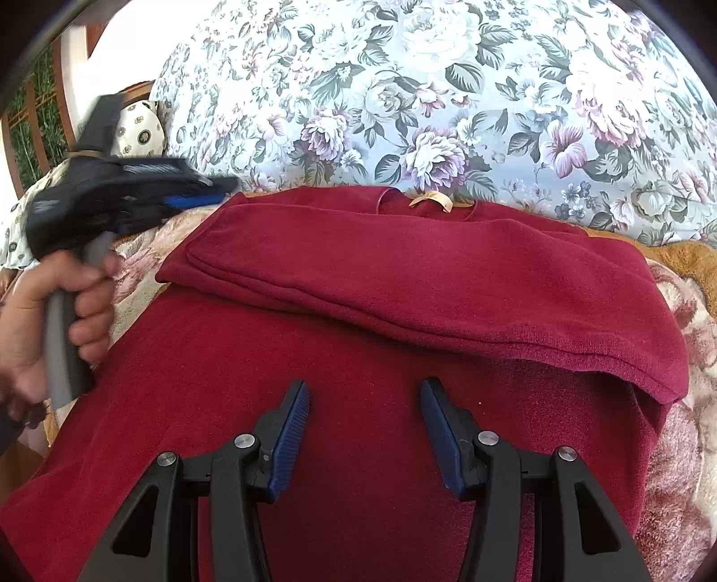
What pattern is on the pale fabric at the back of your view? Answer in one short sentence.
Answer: It has a floral print with flowers and leaves.
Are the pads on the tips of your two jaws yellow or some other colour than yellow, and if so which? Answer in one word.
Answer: Blue
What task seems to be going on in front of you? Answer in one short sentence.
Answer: A garment seems to be getting folded on a soft surface.
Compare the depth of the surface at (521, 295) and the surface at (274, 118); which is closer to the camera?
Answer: The surface at (521, 295).
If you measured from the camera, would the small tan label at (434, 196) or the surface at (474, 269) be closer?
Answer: The surface at (474, 269).
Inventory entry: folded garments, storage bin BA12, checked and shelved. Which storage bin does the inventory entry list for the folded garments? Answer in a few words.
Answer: Storage bin BA12
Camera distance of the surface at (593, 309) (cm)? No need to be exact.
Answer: 11 cm.
